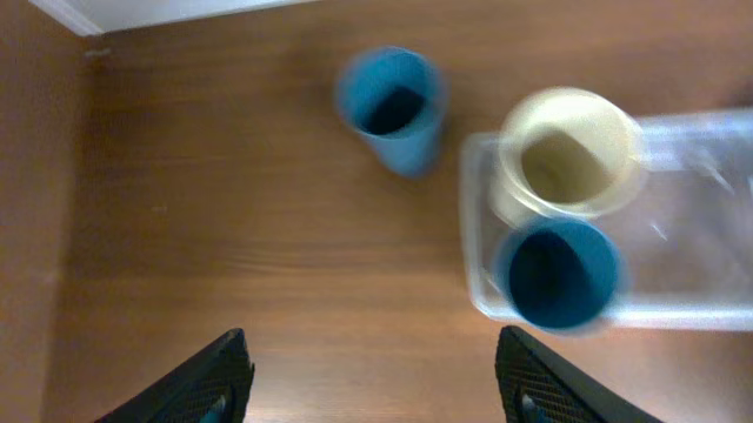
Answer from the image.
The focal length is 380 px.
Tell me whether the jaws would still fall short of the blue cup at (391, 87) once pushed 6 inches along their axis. Yep.
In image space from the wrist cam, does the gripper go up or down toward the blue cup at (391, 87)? Up.
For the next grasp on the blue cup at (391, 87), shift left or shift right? Right.
